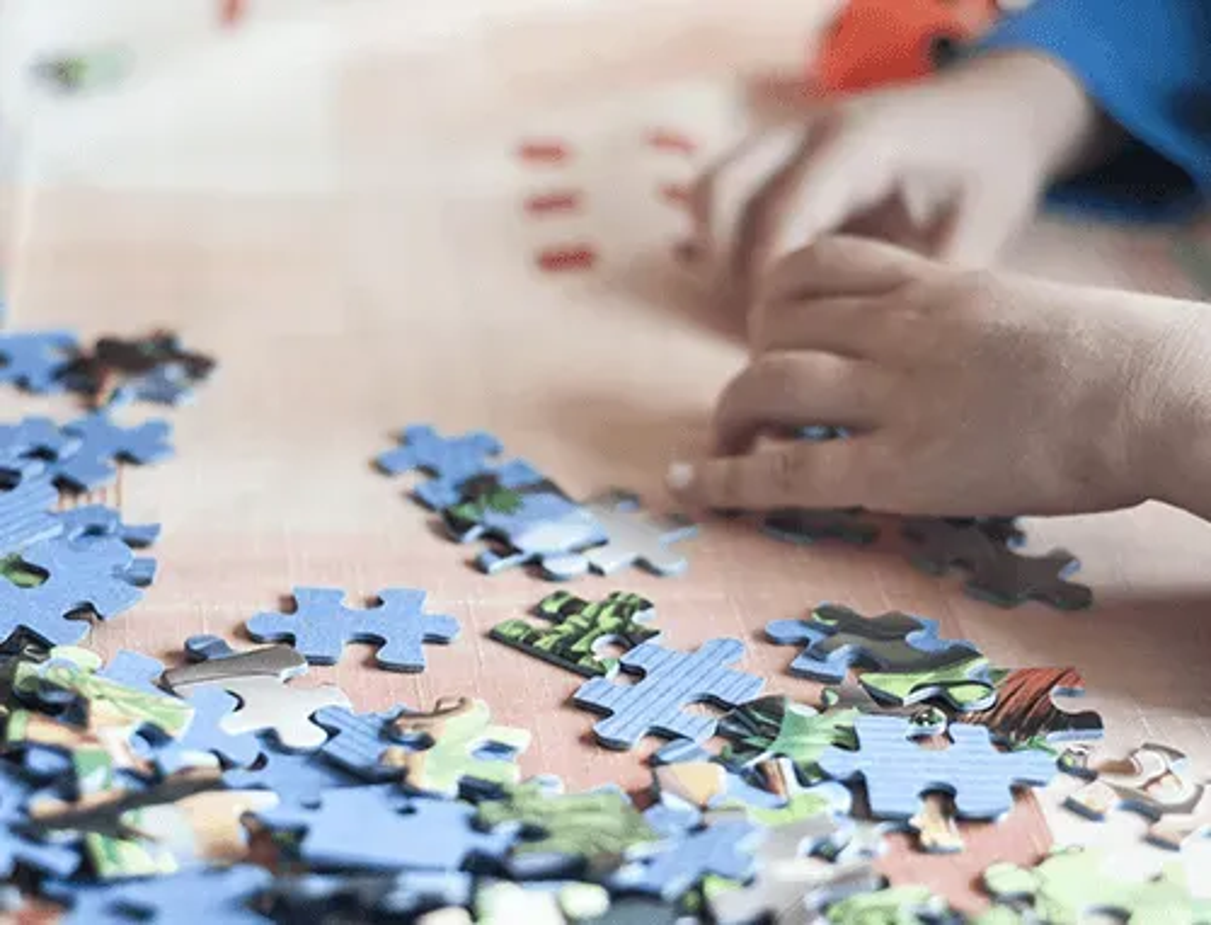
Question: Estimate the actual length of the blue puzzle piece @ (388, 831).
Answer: 1.4 inches.

